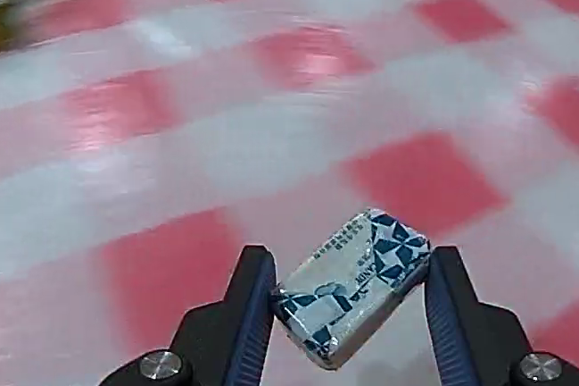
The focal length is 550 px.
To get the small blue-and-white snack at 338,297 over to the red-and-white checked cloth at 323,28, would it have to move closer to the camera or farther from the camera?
farther
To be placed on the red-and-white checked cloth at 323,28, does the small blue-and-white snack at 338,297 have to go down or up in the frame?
up
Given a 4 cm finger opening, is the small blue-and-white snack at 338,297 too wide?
no
